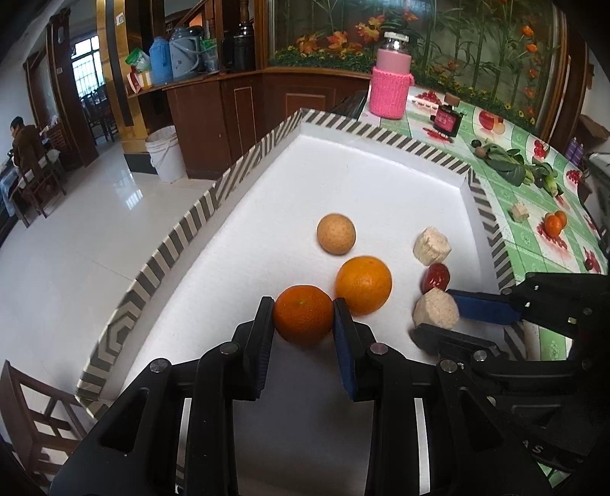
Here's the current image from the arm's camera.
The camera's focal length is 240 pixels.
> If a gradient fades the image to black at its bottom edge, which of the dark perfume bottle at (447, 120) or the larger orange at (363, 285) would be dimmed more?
the larger orange
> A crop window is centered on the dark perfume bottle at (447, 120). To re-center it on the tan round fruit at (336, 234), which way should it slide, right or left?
left
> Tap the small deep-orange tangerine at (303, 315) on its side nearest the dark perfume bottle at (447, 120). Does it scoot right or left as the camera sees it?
left
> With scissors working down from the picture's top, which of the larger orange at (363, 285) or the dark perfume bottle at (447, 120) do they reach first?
the dark perfume bottle
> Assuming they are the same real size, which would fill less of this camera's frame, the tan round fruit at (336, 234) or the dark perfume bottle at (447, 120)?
the dark perfume bottle
